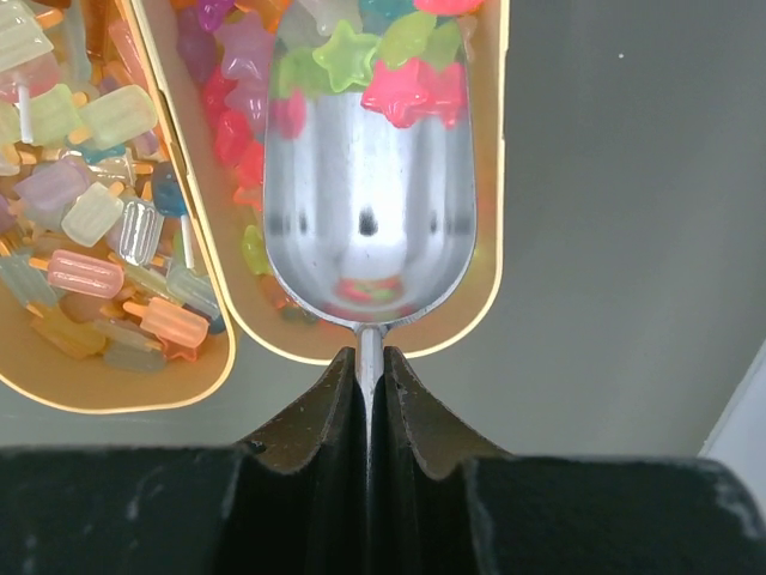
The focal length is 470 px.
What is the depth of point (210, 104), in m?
0.155
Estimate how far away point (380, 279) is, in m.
0.110
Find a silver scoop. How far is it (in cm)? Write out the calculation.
Location: (371, 200)
Endpoints: (272, 264), (468, 264)
Span in pixels = 468 - 272 = 196 px
Physical span ≈ 4.5 cm
Distance from the camera = focal length × physical span / span in pixels = 470 × 4.5 / 196 = 10.8 cm
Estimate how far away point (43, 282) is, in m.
0.195
